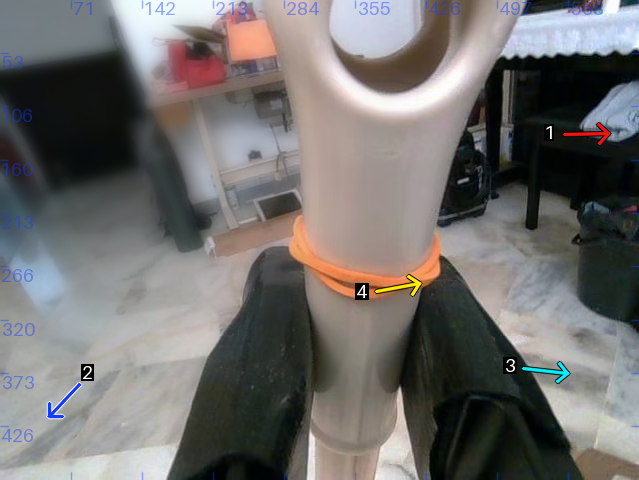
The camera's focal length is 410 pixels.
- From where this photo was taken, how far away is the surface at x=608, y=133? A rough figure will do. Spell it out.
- forty-seven inches
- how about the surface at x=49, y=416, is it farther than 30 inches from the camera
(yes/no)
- yes
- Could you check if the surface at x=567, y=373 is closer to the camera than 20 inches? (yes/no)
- no
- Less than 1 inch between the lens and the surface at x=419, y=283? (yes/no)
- no
